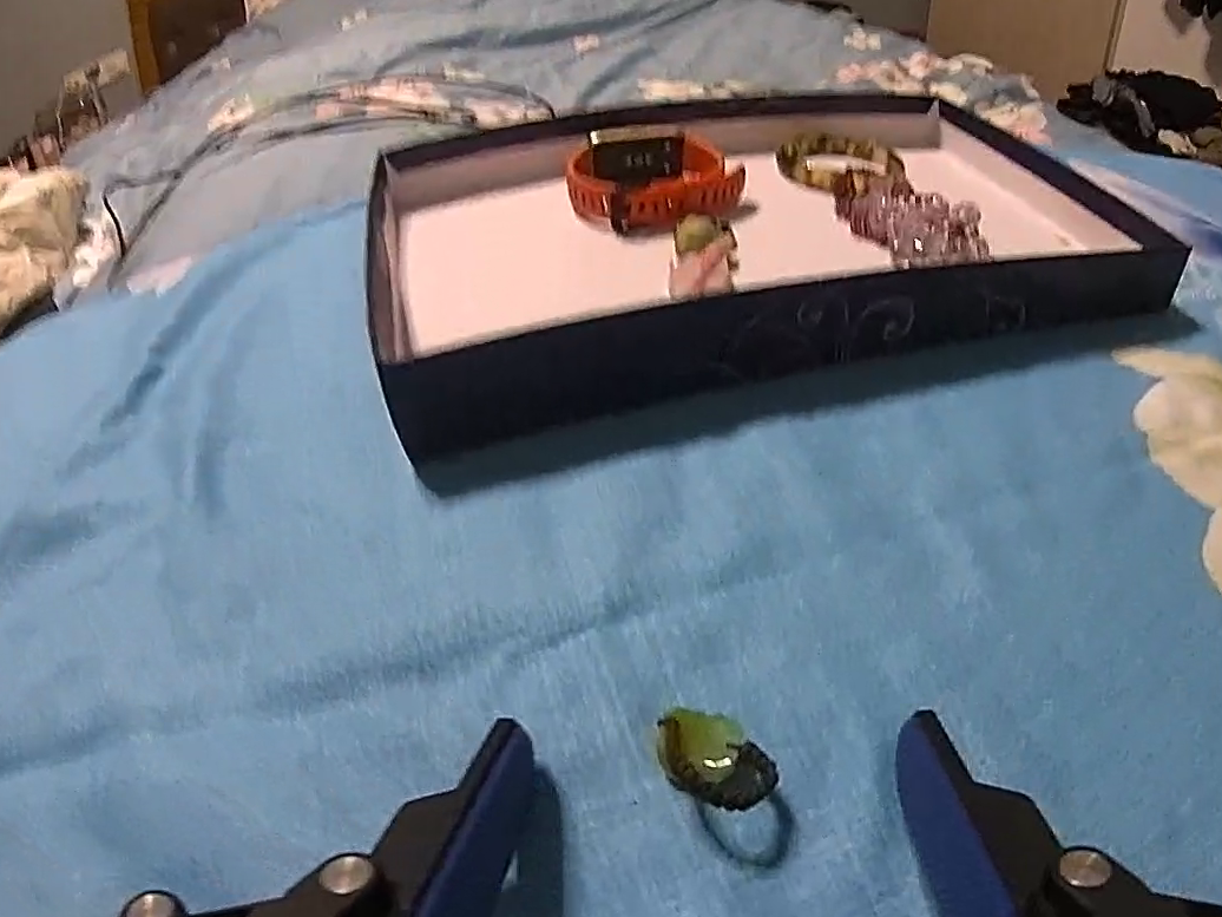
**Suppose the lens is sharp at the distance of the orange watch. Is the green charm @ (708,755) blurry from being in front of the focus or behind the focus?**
in front of the focus

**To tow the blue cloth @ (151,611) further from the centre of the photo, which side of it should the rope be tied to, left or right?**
left

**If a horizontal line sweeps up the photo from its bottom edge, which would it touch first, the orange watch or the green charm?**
the green charm

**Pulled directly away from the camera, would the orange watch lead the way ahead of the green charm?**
yes

